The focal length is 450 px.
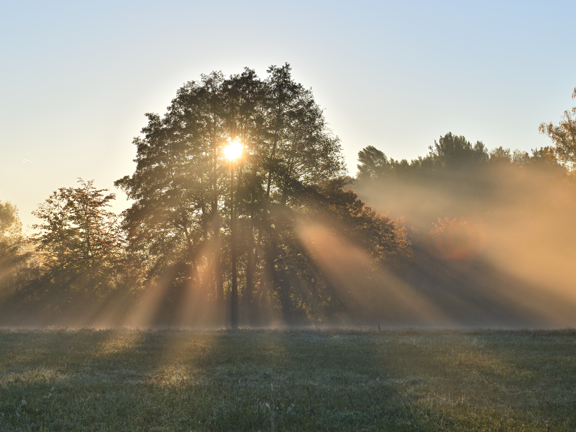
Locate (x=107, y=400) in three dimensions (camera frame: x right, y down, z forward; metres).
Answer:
(-3.74, 3.82, 9.14)

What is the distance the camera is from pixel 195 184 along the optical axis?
107 feet

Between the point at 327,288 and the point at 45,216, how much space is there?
2982 cm

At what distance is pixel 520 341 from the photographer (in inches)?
796

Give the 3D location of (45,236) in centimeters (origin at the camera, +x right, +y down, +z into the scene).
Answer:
(-2458, 208, 4446)

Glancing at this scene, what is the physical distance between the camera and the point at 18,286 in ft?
145

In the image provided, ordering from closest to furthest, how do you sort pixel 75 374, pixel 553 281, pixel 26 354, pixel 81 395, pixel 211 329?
1. pixel 81 395
2. pixel 75 374
3. pixel 26 354
4. pixel 211 329
5. pixel 553 281

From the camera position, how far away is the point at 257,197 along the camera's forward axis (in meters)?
32.9

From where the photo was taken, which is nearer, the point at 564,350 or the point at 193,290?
the point at 564,350

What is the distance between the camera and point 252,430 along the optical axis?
7.53 meters

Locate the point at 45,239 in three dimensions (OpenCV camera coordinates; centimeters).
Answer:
(-2447, 231, 4433)

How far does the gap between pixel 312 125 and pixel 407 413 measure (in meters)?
29.6

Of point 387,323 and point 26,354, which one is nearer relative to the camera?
point 26,354

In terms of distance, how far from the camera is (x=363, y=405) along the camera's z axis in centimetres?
913

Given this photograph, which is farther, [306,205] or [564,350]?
[306,205]

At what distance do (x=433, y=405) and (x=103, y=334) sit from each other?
17543mm

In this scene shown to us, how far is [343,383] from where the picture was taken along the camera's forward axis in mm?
11543

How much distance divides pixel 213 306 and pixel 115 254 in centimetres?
1312

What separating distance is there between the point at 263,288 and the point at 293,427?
30.8m

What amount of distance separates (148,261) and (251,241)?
9.15 meters

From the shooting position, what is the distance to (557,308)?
51.7 meters

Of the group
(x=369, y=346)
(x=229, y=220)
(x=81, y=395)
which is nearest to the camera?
(x=81, y=395)

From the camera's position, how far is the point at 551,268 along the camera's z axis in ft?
174
